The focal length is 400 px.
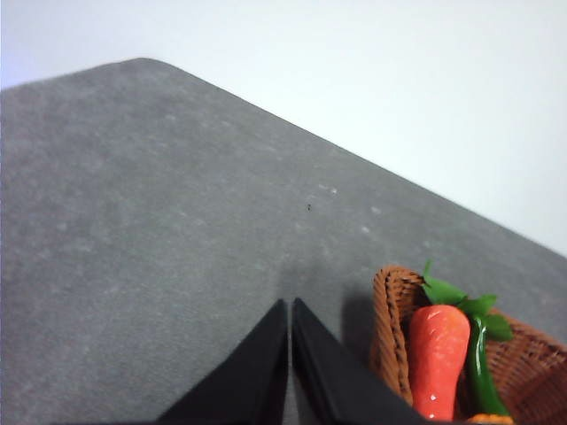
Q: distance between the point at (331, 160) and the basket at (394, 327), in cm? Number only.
44.8

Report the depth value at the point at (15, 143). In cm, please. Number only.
35.5

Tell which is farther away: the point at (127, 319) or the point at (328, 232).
point at (328, 232)

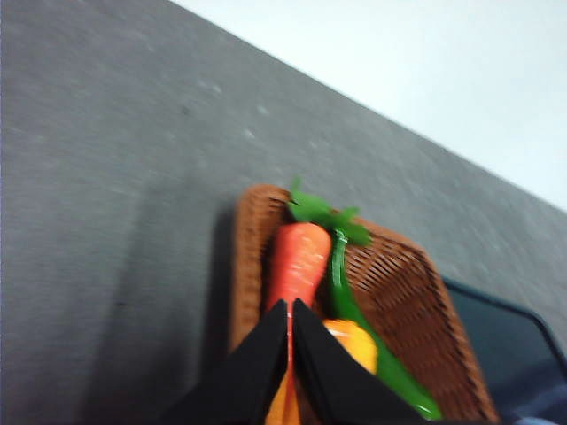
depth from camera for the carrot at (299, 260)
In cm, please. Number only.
28.0

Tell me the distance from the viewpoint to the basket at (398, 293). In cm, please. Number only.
36.9

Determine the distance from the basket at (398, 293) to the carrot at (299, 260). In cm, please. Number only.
13.3

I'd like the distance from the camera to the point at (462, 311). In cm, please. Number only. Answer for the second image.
45.6

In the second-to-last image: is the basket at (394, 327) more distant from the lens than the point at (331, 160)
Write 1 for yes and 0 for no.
0

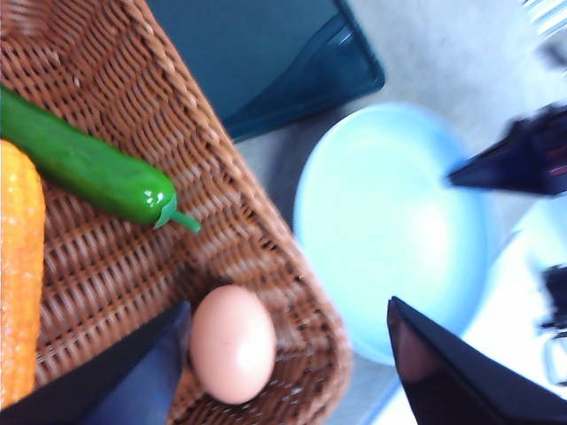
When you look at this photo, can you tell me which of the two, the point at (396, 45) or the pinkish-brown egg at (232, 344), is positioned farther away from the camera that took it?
point at (396, 45)

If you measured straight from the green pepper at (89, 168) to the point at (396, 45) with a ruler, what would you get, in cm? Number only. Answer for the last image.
39.1

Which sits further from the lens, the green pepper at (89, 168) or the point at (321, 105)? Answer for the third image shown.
point at (321, 105)

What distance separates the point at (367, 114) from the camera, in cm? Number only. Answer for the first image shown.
71.7

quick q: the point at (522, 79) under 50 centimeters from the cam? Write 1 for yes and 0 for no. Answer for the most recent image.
0

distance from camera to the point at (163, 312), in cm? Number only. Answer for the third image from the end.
27.8

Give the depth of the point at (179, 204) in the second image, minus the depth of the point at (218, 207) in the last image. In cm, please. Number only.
11.9

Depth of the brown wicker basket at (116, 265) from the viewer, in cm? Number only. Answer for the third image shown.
22.3

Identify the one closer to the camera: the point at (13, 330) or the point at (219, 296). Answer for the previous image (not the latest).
point at (13, 330)

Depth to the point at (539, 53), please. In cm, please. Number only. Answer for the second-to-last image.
71.3

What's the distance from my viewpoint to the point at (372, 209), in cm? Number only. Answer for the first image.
58.0

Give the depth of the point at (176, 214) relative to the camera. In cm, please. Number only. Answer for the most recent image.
21.7

